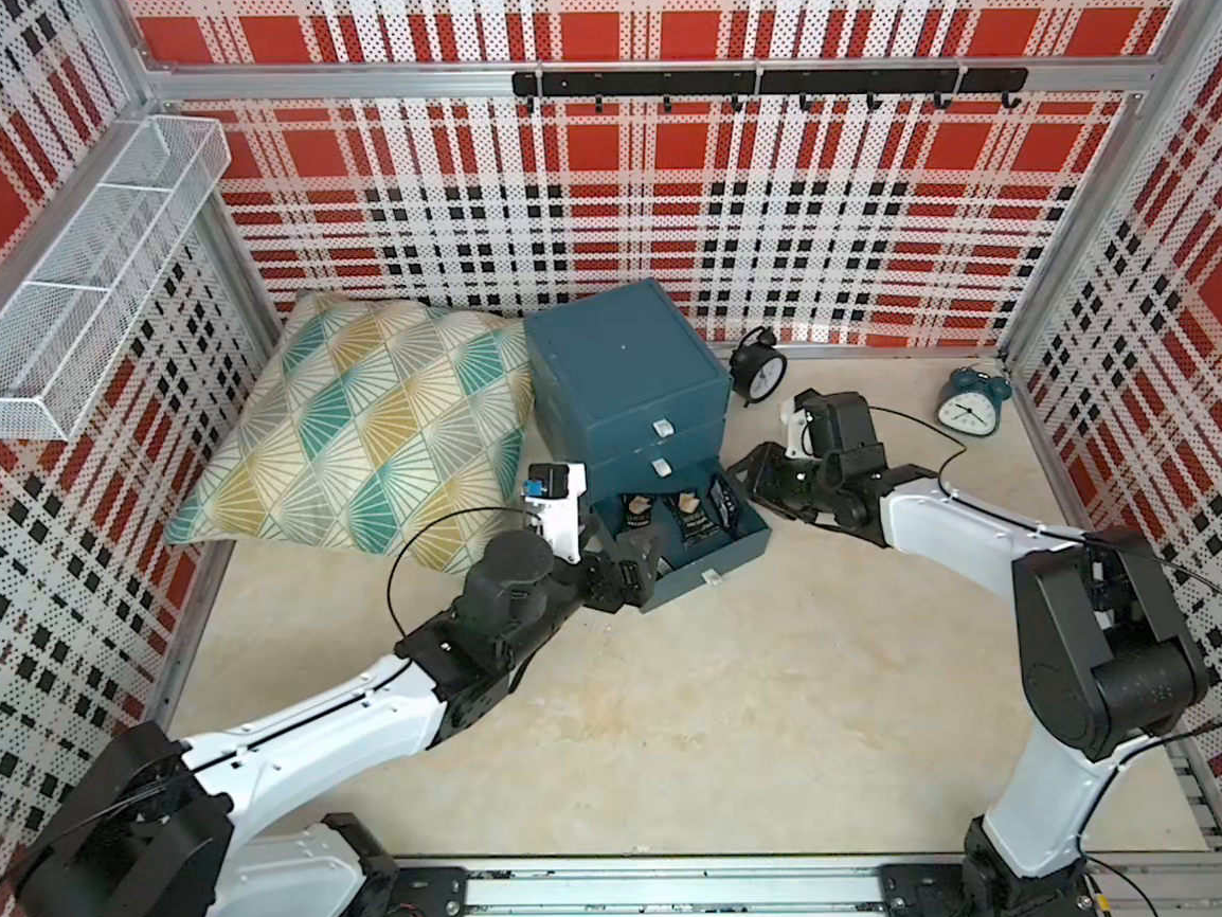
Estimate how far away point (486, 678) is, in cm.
61.9
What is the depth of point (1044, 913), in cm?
69.2
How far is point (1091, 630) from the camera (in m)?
0.50
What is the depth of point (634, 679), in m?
0.91
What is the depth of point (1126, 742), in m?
0.52
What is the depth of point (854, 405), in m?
0.76
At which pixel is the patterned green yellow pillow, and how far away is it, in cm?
(389, 429), 94.3 cm
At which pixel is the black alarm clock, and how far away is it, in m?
(758, 367), 1.124 m
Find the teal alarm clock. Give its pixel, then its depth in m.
(971, 400), 1.098 m
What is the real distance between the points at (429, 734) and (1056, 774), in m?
0.46
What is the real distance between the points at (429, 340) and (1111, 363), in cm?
91.8
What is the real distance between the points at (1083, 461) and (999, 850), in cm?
66.0
